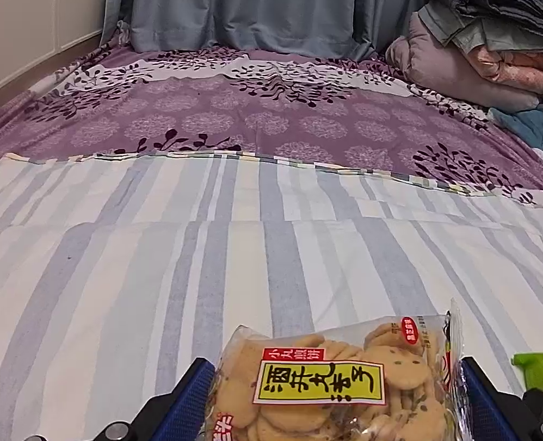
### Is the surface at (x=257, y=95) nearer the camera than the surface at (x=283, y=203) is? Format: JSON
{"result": false}

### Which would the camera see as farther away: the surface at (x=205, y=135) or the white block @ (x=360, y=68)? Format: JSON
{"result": null}

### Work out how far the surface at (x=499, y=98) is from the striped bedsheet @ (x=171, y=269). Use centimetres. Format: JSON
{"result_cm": 126.5}

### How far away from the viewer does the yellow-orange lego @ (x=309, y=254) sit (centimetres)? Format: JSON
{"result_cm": null}

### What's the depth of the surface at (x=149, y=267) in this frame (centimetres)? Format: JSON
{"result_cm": 24.4}

